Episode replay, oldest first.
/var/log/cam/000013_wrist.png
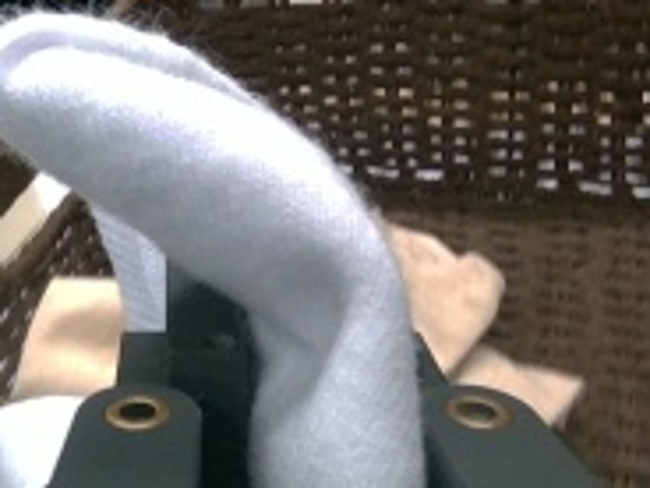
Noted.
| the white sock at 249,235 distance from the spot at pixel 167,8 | 13.5 inches |
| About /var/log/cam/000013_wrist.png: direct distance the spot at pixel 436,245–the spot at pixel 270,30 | 5.2 inches |
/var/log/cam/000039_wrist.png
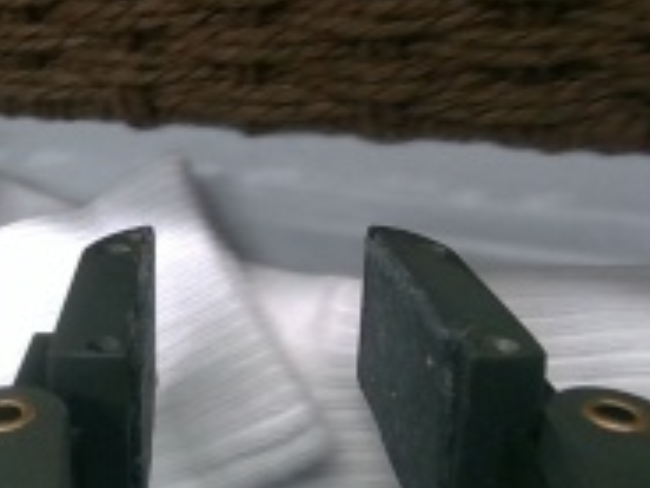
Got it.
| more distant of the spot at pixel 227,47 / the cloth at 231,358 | the spot at pixel 227,47 |
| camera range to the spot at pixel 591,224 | 5.4 inches |
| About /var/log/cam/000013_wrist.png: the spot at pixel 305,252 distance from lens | 3.0 inches |
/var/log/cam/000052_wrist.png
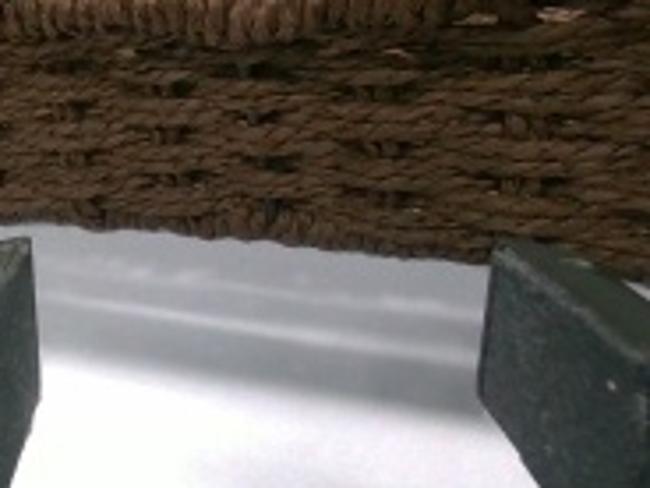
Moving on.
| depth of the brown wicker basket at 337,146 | 6.1 inches |
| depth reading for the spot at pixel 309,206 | 6.6 inches |
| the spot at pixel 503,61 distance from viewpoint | 5.5 inches |
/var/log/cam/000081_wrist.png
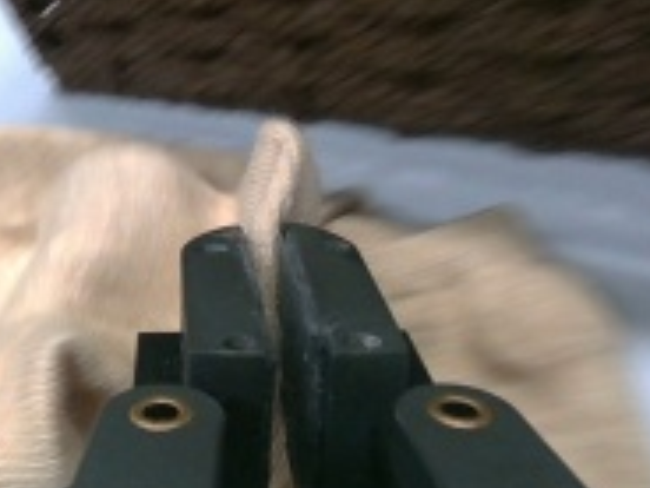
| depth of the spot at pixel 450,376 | 4.4 inches |
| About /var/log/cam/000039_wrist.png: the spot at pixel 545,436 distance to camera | 2.8 inches |
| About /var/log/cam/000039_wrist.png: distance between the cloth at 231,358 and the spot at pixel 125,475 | 1.3 inches |
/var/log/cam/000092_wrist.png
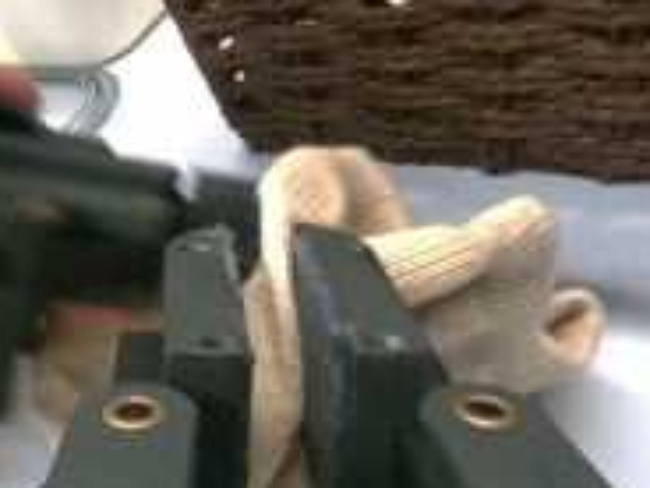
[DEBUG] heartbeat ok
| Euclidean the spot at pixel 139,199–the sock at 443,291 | 2.7 inches |
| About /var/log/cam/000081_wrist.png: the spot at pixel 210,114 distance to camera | 7.8 inches |
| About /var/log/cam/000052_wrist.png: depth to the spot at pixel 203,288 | 6.7 inches |
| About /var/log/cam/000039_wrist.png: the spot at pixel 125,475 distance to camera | 2.8 inches |
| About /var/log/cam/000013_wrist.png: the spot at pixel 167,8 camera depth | 15.2 inches |
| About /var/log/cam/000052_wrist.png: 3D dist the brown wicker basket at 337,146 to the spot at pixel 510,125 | 1.3 inches |
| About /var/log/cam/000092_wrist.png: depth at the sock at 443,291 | 4.4 inches |
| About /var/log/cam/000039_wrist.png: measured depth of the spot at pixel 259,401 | 3.8 inches |
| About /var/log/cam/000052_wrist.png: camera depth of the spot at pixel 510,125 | 5.7 inches |
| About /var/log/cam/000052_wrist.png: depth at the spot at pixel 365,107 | 5.9 inches |
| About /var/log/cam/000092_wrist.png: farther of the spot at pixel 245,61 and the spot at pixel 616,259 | the spot at pixel 245,61 |
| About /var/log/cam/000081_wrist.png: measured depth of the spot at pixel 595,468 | 3.8 inches |
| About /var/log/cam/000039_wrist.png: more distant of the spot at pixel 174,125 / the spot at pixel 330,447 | the spot at pixel 174,125 |
